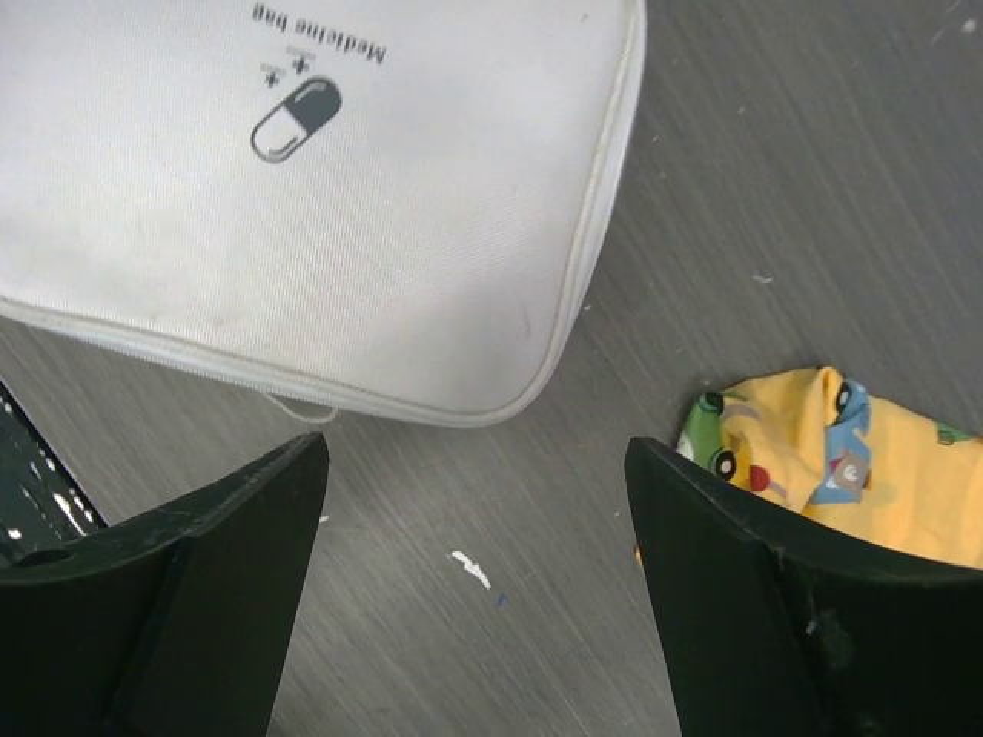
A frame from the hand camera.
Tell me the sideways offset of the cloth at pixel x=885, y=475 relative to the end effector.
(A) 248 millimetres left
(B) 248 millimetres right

(B)

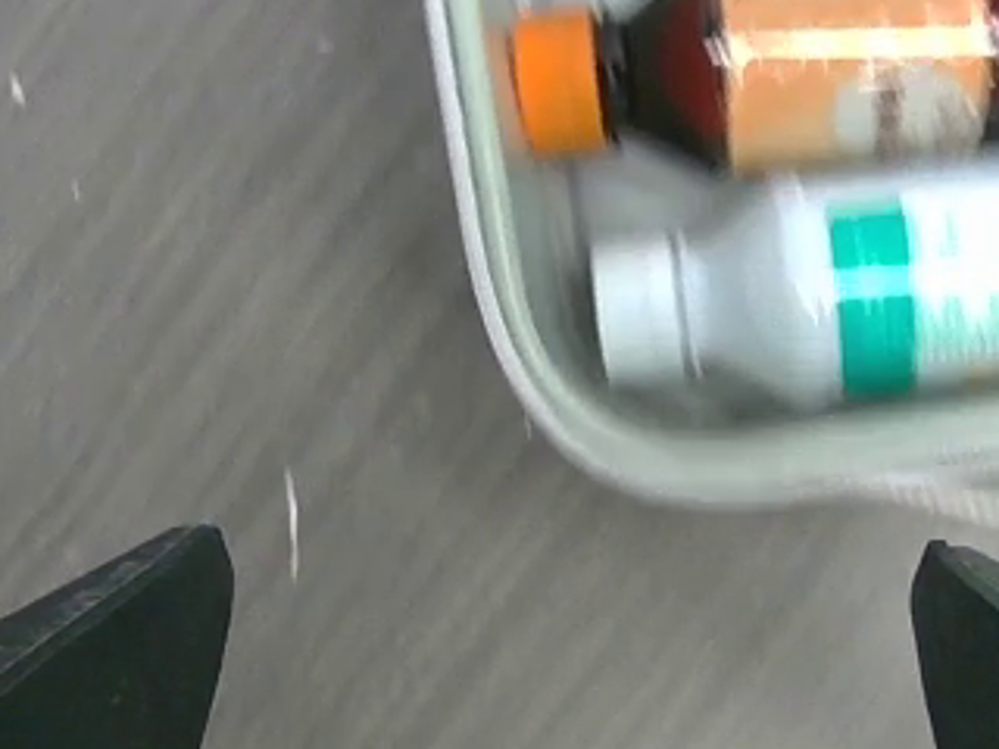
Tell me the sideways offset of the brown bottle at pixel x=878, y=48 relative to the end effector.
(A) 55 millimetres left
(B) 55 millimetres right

(B)

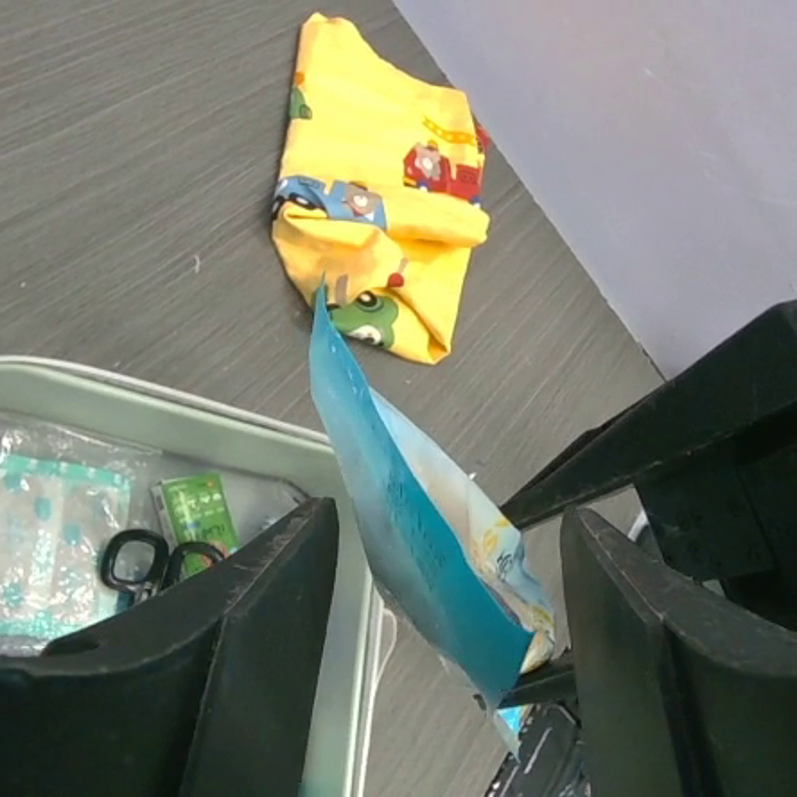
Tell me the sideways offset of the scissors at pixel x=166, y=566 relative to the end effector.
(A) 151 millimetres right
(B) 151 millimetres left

(B)

